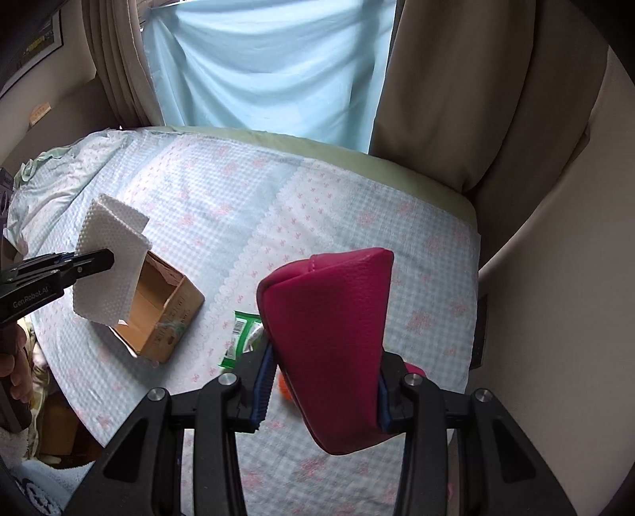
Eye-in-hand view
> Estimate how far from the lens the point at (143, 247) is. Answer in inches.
7.1
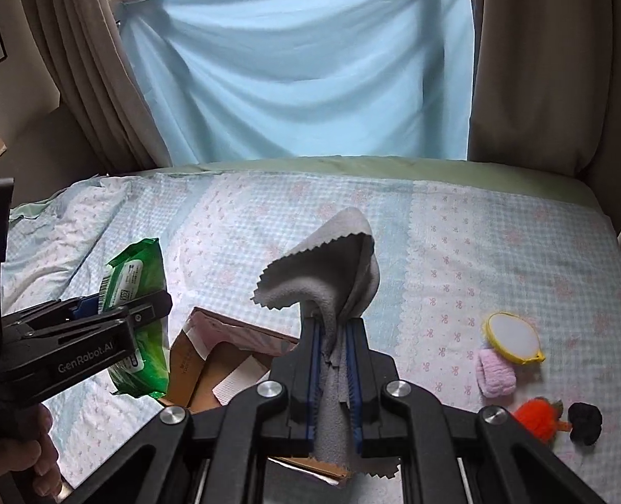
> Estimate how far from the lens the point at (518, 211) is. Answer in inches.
23.4
